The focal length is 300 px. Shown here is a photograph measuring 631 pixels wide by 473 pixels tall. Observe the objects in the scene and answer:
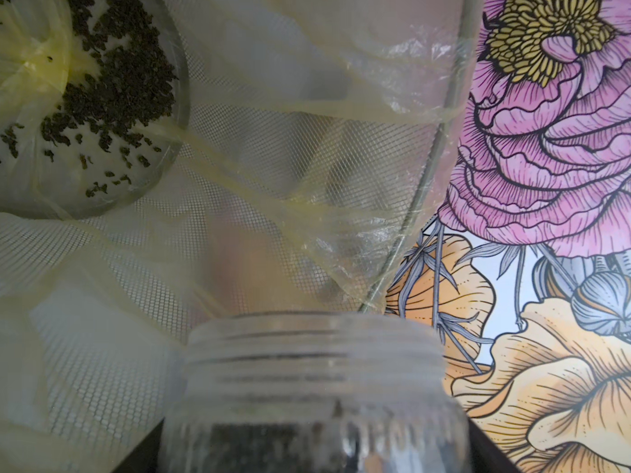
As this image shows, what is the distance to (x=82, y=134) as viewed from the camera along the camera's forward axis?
11.09 inches

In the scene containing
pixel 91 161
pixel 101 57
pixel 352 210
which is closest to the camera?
pixel 352 210

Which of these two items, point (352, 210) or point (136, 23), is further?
point (136, 23)

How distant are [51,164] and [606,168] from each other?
1.551 ft

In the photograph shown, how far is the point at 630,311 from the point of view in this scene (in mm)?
248

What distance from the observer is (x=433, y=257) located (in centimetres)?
32.6

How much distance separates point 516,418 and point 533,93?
0.949ft

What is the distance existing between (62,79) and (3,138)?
6.2cm

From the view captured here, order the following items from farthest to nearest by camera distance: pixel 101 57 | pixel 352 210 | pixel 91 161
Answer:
pixel 91 161, pixel 101 57, pixel 352 210

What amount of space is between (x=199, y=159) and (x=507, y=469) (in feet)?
1.094

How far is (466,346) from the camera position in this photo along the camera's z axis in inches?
12.37

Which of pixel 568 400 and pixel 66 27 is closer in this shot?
pixel 66 27

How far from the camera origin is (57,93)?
25.6 centimetres

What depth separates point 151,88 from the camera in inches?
12.14

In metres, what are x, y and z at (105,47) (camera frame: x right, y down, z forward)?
(-0.181, -0.152, 0.271)

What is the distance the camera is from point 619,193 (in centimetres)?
24.8

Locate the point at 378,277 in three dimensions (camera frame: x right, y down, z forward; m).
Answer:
(0.050, 0.031, 0.239)

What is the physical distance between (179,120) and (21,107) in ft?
0.419

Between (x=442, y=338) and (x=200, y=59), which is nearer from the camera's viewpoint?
(x=200, y=59)

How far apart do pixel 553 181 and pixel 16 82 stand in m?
0.442

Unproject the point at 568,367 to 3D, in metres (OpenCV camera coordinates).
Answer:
(0.233, 0.113, 0.272)

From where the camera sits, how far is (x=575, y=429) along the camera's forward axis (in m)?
0.270

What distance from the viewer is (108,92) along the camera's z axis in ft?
0.927
